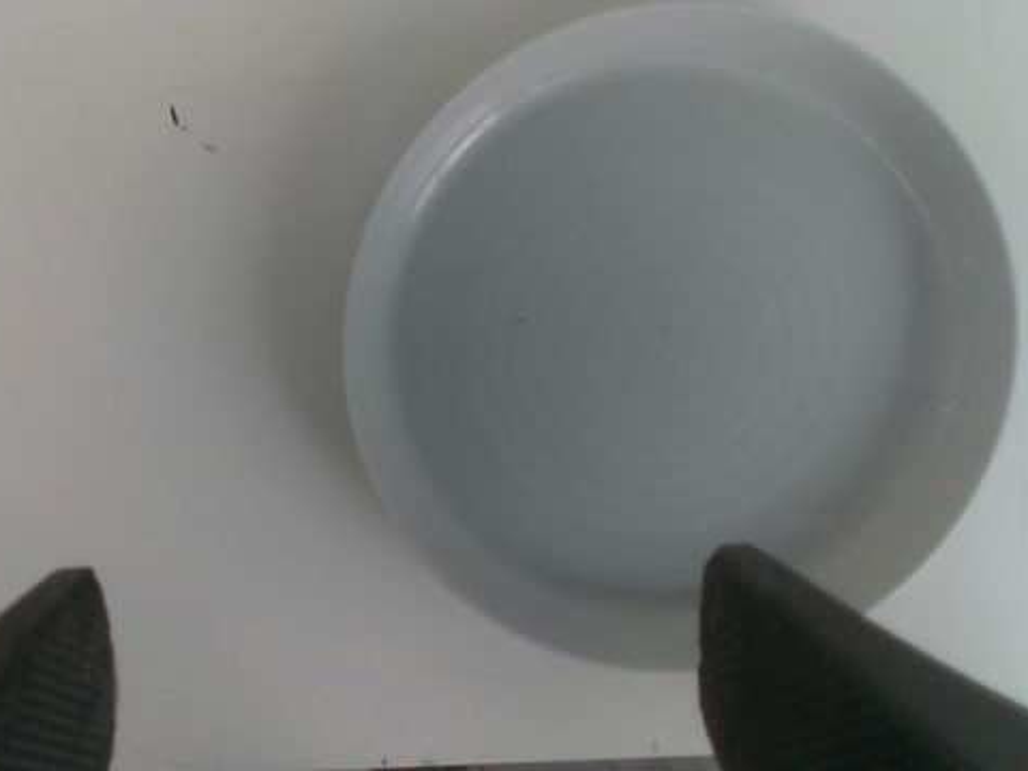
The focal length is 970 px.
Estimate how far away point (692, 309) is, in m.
0.271
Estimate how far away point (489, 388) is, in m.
0.273
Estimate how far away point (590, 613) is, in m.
0.274
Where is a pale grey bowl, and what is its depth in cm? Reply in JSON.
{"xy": [682, 322], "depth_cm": 27.2}
